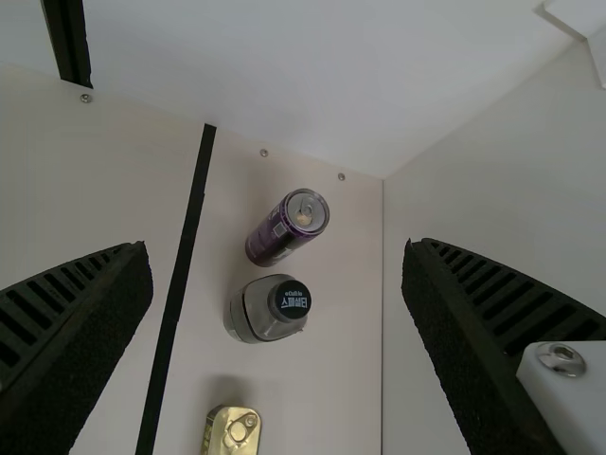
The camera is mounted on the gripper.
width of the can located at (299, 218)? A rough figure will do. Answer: Best guess: 5 cm.
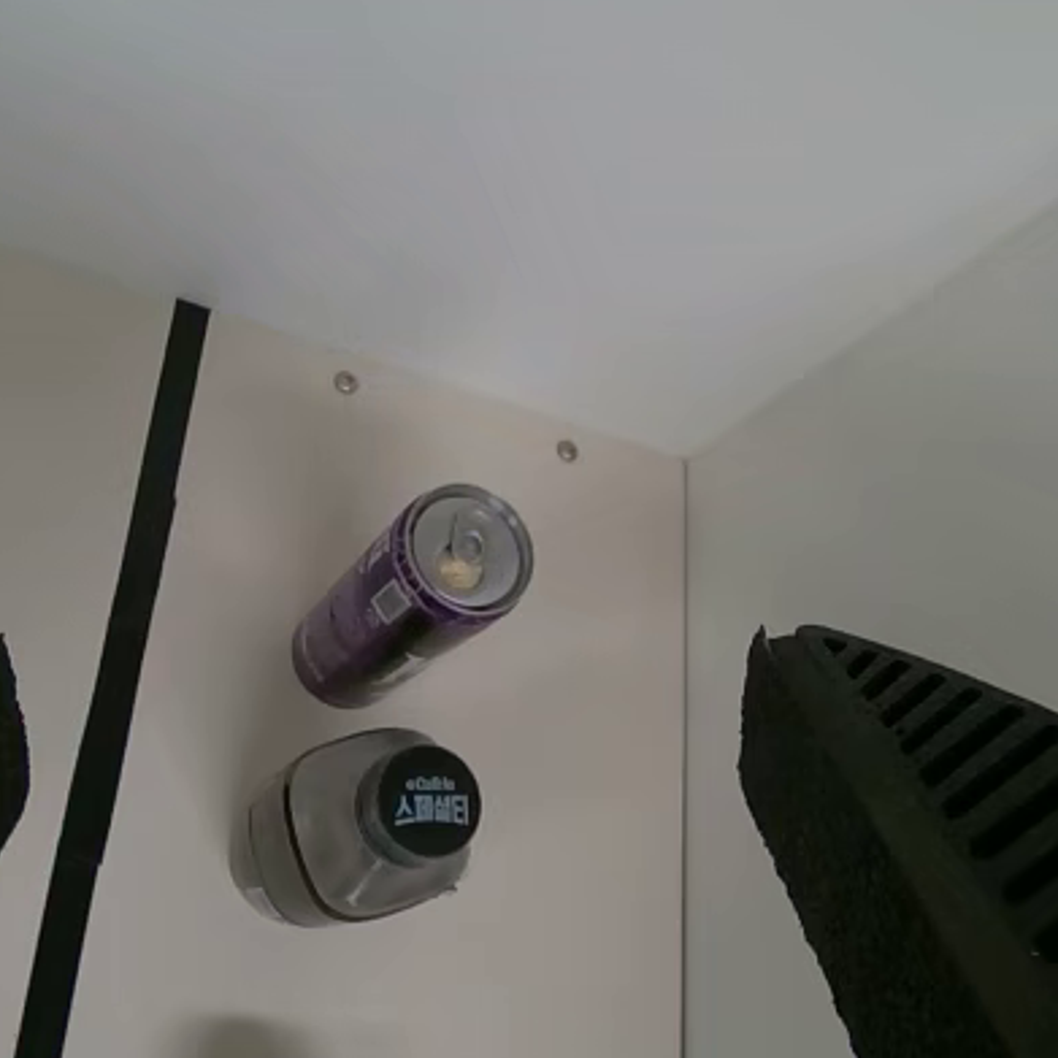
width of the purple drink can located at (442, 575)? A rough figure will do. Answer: Best guess: 5 cm.
